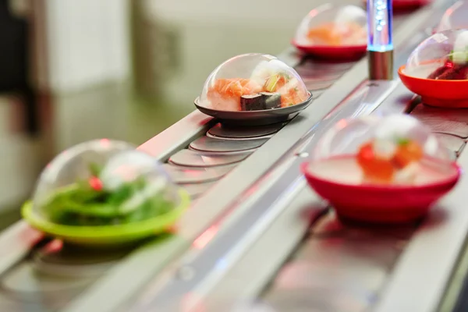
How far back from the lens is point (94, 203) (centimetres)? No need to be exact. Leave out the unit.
102
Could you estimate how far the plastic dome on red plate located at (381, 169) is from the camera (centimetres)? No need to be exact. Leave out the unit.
105
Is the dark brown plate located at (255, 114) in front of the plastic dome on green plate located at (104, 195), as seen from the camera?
nope
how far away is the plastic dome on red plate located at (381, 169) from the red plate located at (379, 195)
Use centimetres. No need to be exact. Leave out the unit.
3
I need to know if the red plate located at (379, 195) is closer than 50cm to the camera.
nope
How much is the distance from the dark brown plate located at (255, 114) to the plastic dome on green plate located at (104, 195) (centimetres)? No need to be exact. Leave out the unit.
36
